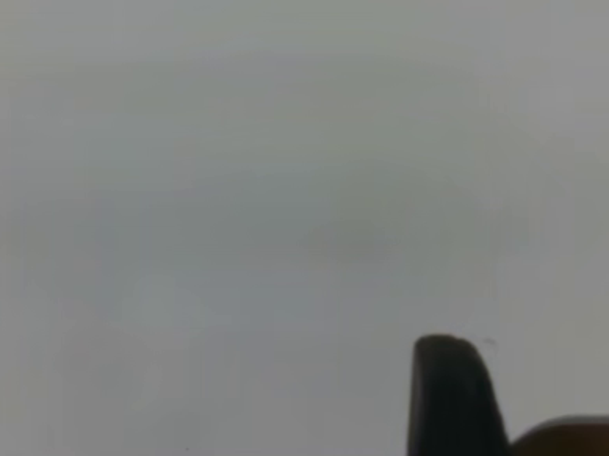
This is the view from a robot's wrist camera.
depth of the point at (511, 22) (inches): 21.4
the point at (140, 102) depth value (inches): 20.7
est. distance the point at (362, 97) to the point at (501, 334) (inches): 5.9
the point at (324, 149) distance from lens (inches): 20.2
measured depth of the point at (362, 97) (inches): 20.7
